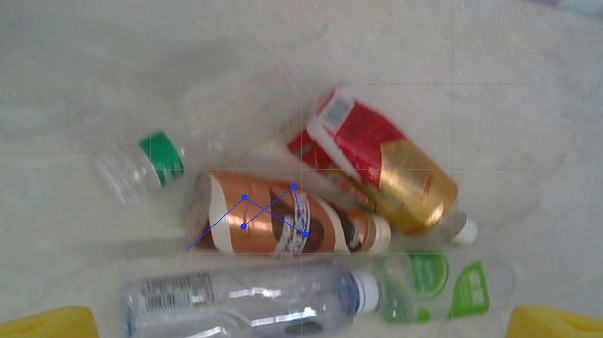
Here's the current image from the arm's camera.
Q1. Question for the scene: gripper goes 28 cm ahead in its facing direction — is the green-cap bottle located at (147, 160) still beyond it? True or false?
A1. false

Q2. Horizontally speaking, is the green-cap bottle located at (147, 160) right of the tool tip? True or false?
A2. false

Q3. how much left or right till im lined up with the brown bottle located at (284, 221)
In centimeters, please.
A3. 0.9 left

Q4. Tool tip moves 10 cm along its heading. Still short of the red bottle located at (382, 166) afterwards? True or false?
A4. true

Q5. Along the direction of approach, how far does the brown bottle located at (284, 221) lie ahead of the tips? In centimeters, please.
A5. 17.0

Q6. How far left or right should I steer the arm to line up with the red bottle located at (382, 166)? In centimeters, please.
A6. 6.6 right

